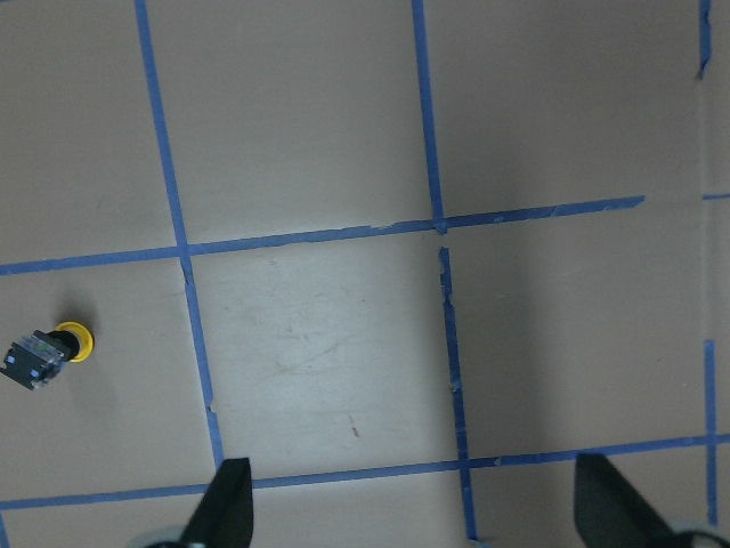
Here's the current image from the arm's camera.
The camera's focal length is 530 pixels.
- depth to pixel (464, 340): 50.3 cm.
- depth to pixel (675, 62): 46.0 cm.
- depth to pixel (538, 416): 51.4 cm.
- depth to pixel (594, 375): 50.6 cm.
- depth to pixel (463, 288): 49.5 cm.
